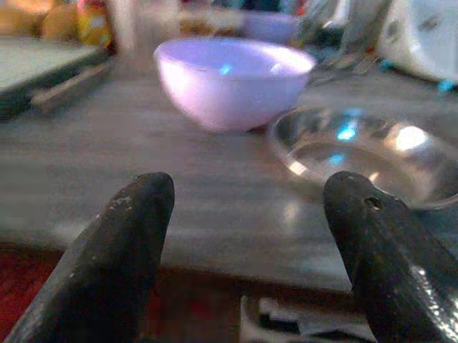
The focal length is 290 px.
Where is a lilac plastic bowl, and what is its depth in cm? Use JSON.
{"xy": [231, 83], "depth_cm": 21.2}
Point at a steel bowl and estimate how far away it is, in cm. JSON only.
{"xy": [318, 142], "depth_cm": 24.6}
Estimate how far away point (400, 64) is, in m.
0.501
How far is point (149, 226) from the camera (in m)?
0.077
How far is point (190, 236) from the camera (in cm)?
16.1
